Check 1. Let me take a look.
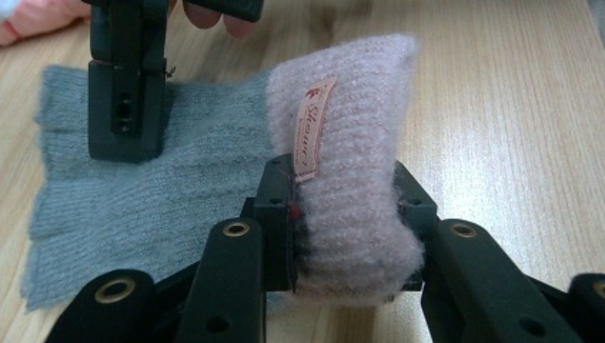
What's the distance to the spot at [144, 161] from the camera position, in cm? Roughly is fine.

approx. 12 centimetres

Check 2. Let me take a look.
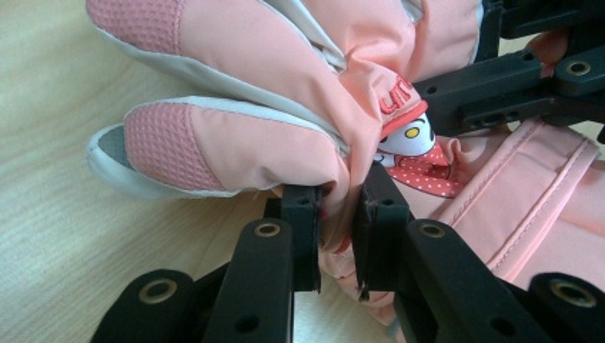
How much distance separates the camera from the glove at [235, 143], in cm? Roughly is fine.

approx. 8 centimetres

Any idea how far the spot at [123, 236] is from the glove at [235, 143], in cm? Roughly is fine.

approx. 8 centimetres

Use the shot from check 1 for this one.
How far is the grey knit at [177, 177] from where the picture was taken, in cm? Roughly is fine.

approx. 11 centimetres

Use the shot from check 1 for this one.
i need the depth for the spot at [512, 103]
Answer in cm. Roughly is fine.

approx. 13 centimetres

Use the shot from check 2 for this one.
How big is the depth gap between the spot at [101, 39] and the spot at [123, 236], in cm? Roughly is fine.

approx. 2 centimetres

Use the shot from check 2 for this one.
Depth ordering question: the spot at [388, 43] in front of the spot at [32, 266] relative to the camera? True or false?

true

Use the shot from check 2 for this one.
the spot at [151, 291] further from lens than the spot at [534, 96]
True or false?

false

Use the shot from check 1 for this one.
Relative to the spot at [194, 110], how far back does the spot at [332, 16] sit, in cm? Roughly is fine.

approx. 3 centimetres

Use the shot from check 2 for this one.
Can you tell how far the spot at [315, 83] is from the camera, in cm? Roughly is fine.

approx. 8 centimetres

